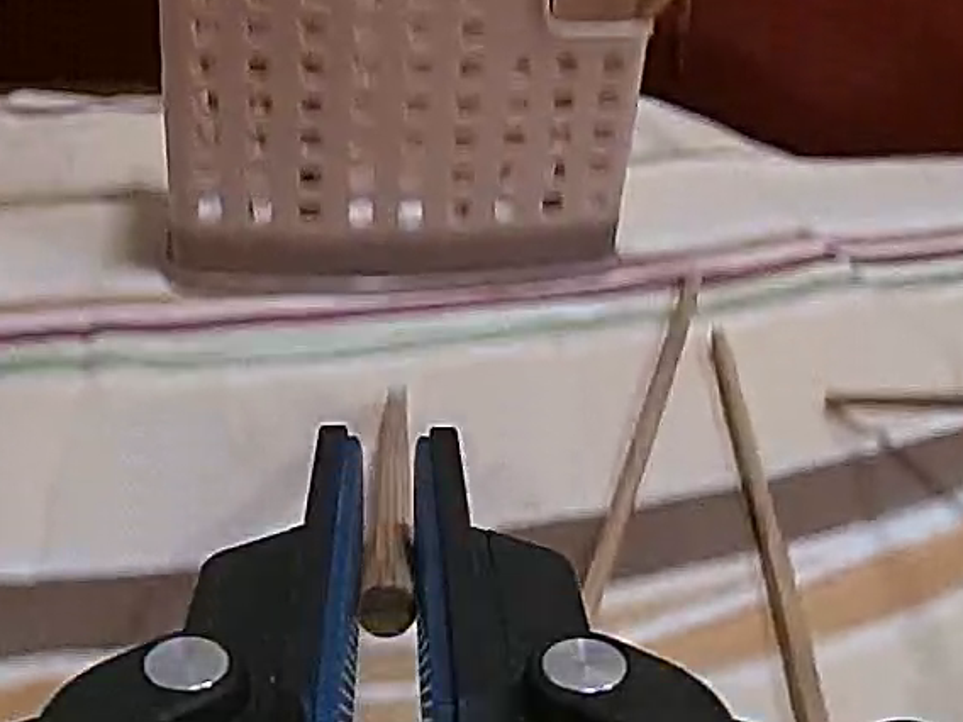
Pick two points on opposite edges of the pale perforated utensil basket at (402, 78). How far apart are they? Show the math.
True size ≈ 18.0 cm
Edges: (163, 83), (640, 83)
Apparent size = 640 − 163 = 477 px
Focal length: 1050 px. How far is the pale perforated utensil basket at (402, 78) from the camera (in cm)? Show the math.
Depth = focal length × true size / apparent size = 1050 × 18.0 / 477 = 39.6 cm
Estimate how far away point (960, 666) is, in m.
0.234
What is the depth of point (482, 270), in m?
0.419
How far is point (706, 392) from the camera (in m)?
0.355
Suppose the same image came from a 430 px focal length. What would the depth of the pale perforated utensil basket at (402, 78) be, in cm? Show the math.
Depth = focal length × true size / apparent size = 430 × 18.0 / 477 = 16.2 cm
